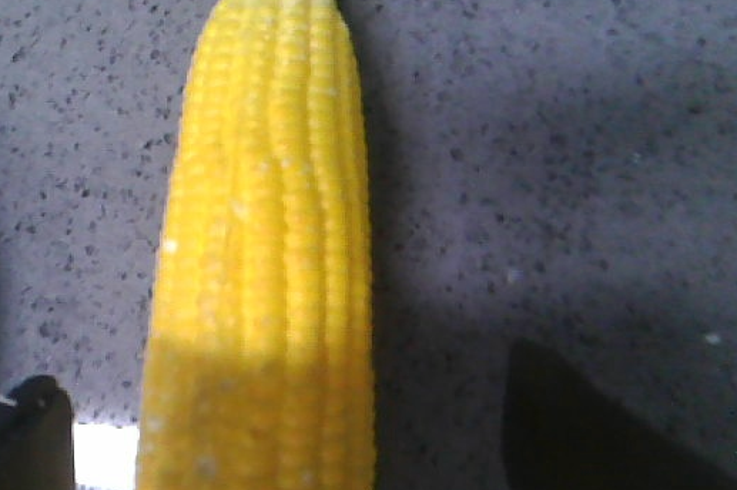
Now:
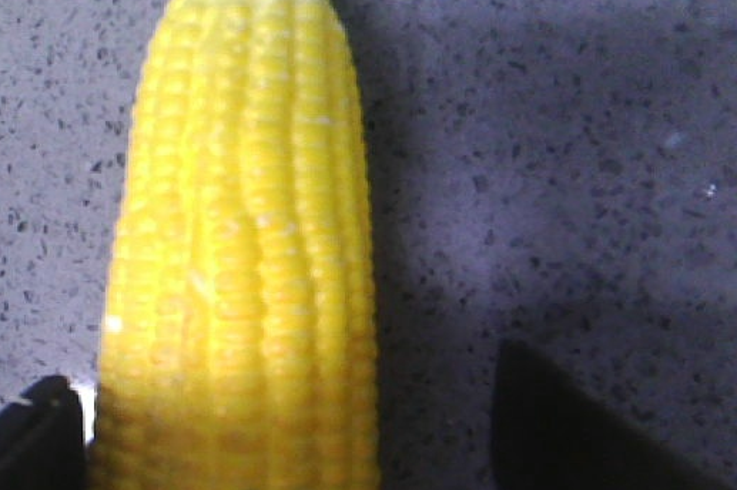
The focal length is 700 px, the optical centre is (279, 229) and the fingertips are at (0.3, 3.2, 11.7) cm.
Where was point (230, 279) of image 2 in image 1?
[260, 205]
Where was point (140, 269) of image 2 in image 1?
[192, 201]
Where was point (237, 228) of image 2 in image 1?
[266, 167]
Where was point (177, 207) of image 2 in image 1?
[221, 153]
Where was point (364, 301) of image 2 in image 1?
[362, 236]
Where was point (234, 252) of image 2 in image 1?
[264, 185]
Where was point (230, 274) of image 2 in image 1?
[260, 201]
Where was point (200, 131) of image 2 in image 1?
[239, 97]
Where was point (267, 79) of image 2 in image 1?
[289, 59]
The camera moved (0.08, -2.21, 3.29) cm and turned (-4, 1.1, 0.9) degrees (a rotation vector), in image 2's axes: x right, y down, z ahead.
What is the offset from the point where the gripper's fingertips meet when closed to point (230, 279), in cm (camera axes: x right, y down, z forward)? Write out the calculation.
Same point in image 1: (260, 205)
Lens distortion: small
Corrected for the turn = (260, 205) rotated by (4, -1.1, -0.9) degrees = (246, 156)
Parallax in y = 156 - 279 = -123 px
Pixels from centre = 156 - 229 = -73 px
Depth = (focal length * move down - pixels from centre * move ahead) / parallax = (700 * (-2.21) - (-73) * 3.29) / (-123) = (-1547 - (-240.17)) / (-123) = -1306.83 / (-123) = 10.6 cm
Right of the camera = (x - centre x) * depth / focal length = (230 - 279) * 10.6 / 700 = -0.7 cm
Down from the camera = (y - centre y) * depth / focal length = (279 - 229) * 10.6 / 700 = 0.8 cm
Offset = (right, down, depth) - fingertips = (-0.7, 0.8, 10.6) - (0.3, 3.2, 11.7) = (-1.0, -2.4, -1.1) cm
Between the fingers? no
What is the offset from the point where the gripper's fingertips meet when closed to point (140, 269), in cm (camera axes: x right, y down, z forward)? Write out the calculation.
Same point in image 1: (192, 201)
Lens distortion: small
Corrected for the turn = (192, 201) rotated by (4, -1.1, -0.9) degrees = (177, 153)
Parallax in y = 153 - 269 = -116 px
Pixels from centre = 153 - 229 = -76 px
Depth = (focal length * move down - pixels from centre * move ahead) / parallax = (700 * (-2.21) - (-76) * 3.29) / (-116) = (-1547 - (-250.04)) / (-116) = -1296.96 / (-116) = 11.2 cm
Right of the camera = (x - centre x) * depth / focal length = (140 - 279) * 11.2 / 700 = -2.2 cm
Down from the camera = (y - centre y) * depth / focal length = (269 - 229) * 11.2 / 700 = 0.6 cm
Offset = (right, down, depth) - fingertips = (-2.2, 0.6, 11.2) - (0.3, 3.2, 11.7) = (-2.5, -2.6, -0.5) cm
Between the fingers? no
